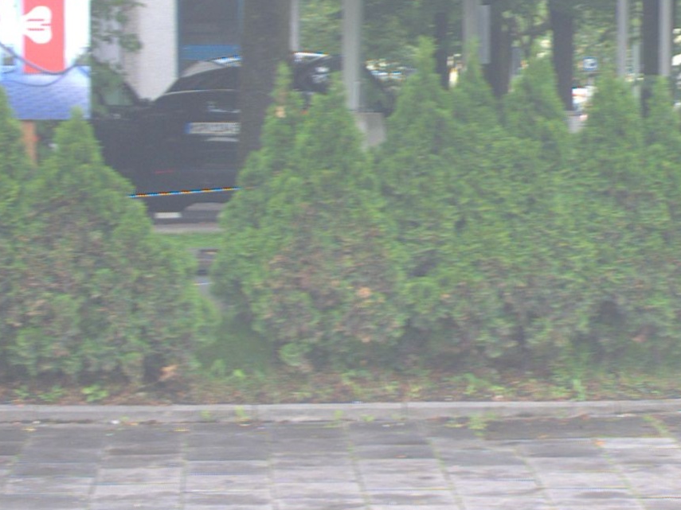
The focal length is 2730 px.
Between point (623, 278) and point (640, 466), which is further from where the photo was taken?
point (623, 278)

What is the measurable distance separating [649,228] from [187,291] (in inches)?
86.1

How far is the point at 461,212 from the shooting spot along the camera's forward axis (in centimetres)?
1269

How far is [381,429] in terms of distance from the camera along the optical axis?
40.7 ft

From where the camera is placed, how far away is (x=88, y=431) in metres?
12.4

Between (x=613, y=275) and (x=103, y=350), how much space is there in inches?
94.4

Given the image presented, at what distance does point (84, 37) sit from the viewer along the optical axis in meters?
13.7

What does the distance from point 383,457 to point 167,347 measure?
1.38 metres

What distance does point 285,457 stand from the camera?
1180cm

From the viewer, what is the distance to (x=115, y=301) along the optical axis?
12585 mm

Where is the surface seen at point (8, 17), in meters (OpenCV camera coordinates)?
(-1.65, -1.17, 13.62)

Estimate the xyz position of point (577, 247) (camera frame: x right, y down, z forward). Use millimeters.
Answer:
(1112, -35, 12747)

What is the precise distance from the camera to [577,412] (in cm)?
1271

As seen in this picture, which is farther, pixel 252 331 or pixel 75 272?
pixel 252 331

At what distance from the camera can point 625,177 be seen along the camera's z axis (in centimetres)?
1283

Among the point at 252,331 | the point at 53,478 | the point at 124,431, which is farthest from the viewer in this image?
the point at 252,331

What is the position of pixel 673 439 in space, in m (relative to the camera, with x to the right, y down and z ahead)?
(1.48, 0.82, 12.11)

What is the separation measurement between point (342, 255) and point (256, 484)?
1865 millimetres

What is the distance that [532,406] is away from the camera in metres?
12.7

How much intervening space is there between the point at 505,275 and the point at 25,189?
225 cm

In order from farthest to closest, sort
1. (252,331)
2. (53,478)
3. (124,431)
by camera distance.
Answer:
(252,331) → (124,431) → (53,478)

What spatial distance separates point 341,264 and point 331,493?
196 cm

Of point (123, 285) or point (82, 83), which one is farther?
point (82, 83)
